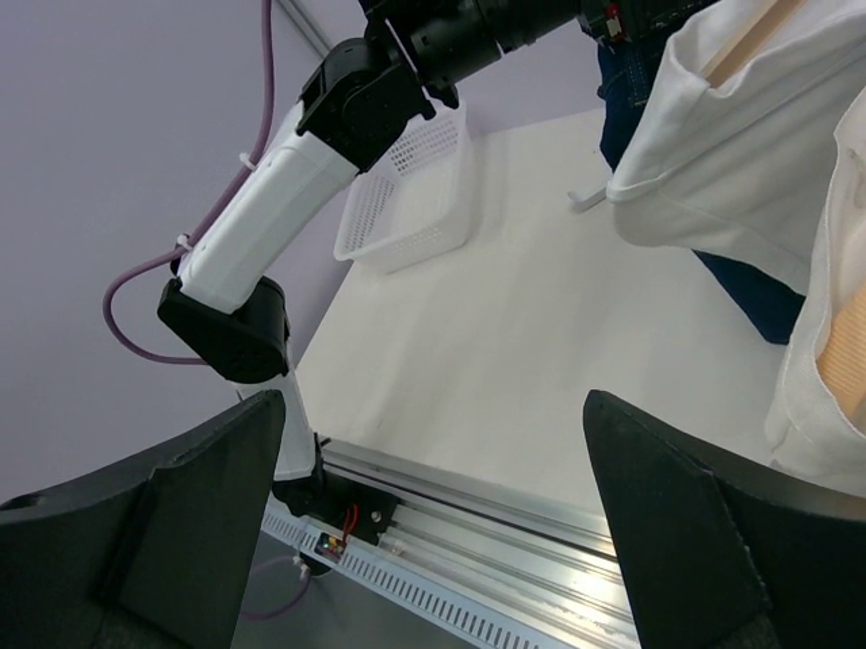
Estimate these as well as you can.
Query: What lateral offset separates the cream garment located at (686,165) from the gripper's fingertips?
A: left: 13.8 cm
B: right: 13.8 cm
Result: B
Query: How far should the end effector advance along its axis to be level with the cream garment located at (686,165)?
A: 11.1 cm
B: 17.1 cm
C: 26.6 cm
D: 7.1 cm
Result: B
